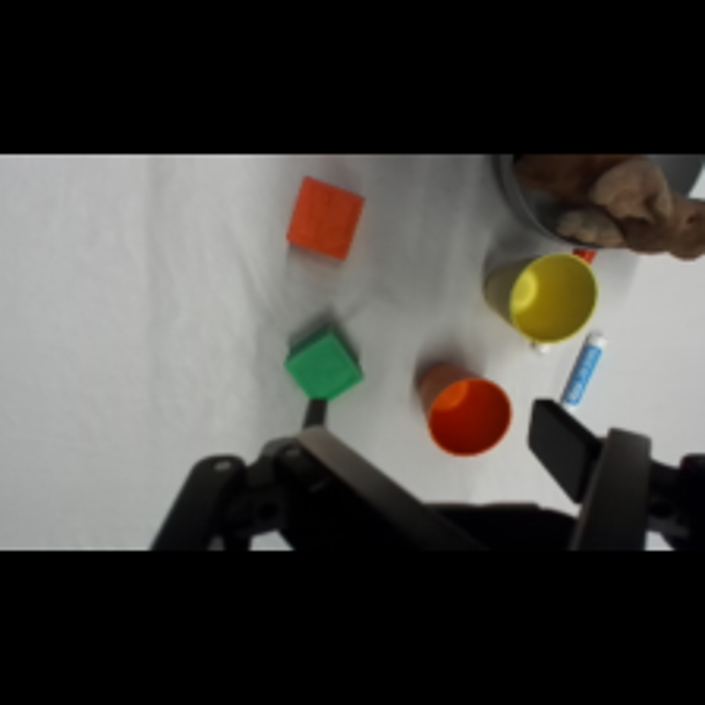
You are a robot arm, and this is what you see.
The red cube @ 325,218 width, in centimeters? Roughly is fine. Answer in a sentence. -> The real width of the red cube @ 325,218 is roughly 5 centimeters.
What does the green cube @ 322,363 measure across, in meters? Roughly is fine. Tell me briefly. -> The green cube @ 322,363 is roughly 0.06 meters across.
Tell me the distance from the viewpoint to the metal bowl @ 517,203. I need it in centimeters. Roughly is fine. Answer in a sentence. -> From where the picture was taken, the metal bowl @ 517,203 is about 35 centimeters away.
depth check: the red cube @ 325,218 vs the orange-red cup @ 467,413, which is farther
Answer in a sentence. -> When the red cube @ 325,218 and the orange-red cup @ 467,413 are compared by camera distance, the farther is the orange-red cup.
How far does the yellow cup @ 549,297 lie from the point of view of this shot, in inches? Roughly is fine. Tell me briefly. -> The yellow cup @ 549,297 is at a depth of 16 inches.
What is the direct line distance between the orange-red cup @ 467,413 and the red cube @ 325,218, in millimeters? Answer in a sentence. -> A string stretched from the orange-red cup @ 467,413 to the red cube @ 325,218 would measure 252 millimeters.
